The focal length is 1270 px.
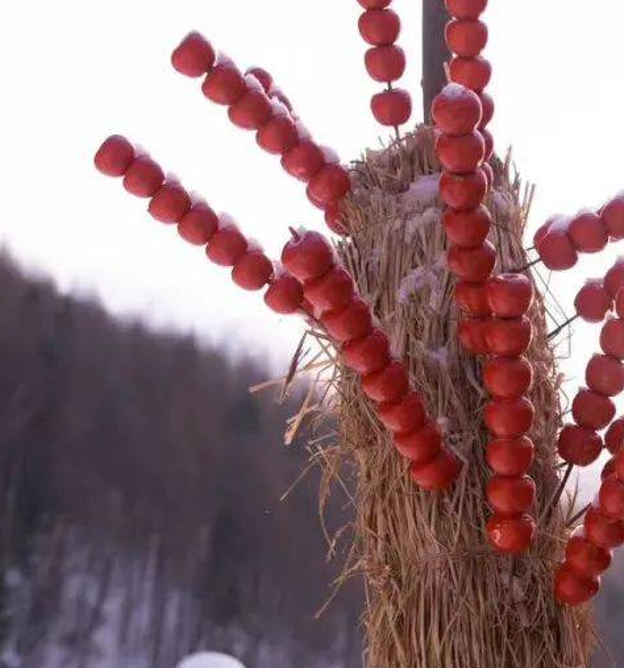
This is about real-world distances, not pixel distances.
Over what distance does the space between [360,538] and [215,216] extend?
2.41ft

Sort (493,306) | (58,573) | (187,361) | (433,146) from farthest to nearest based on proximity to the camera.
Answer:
(187,361)
(58,573)
(433,146)
(493,306)

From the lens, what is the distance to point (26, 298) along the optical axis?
1690 inches

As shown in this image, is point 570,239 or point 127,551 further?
point 127,551

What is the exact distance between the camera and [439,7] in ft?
10.4

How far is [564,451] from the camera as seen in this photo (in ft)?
8.58

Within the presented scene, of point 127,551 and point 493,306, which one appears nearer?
point 493,306

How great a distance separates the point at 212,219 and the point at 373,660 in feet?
3.12

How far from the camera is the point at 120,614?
3825 cm

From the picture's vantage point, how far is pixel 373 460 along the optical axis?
2661 mm

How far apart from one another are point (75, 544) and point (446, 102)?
37.9 meters

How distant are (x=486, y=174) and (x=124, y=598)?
37459 millimetres

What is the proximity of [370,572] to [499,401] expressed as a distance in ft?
1.70

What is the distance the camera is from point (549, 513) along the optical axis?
257cm

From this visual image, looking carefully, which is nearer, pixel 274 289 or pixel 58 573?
pixel 274 289

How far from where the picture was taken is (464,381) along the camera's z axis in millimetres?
2598

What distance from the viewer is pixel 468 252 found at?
2354 mm

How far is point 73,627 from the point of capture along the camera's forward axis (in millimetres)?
37057

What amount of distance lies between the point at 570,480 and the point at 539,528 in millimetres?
172

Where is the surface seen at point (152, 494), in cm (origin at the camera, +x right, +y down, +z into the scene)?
(-502, 507, 3995)

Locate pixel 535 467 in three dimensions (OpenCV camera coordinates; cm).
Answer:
(46, 27, 258)

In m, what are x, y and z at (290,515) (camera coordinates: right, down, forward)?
(-0.65, 5.46, 37.82)

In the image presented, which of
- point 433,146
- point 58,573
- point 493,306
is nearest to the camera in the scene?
point 493,306
